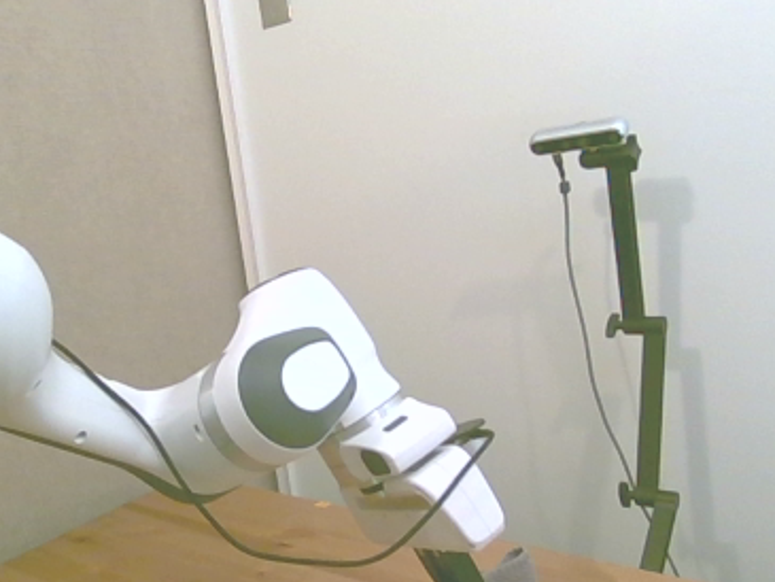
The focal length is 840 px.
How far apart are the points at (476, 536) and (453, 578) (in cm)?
10.1
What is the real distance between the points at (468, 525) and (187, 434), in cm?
21.8
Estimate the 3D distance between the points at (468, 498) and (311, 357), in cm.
15.5
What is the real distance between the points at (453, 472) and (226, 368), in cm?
18.4
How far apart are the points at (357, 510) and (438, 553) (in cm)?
10.5
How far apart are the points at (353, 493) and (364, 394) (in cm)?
14.1
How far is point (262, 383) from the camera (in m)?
0.583
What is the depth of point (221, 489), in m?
0.662
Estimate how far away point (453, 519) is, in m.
0.616
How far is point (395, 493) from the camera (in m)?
0.692
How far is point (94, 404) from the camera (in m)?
0.618
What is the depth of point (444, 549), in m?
0.689
